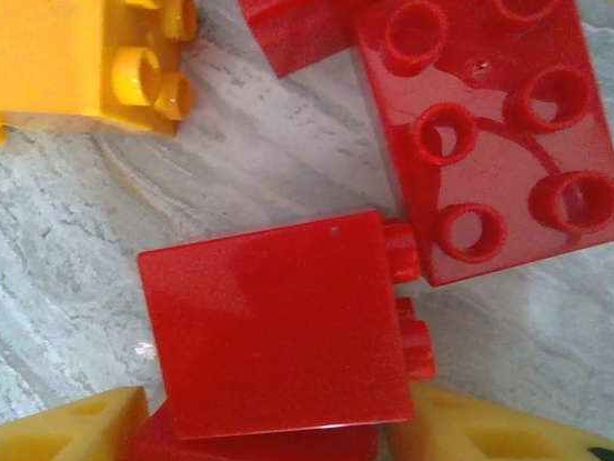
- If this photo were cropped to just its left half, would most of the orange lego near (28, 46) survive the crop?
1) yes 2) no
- 1)
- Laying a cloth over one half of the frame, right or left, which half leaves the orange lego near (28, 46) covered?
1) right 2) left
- 2)
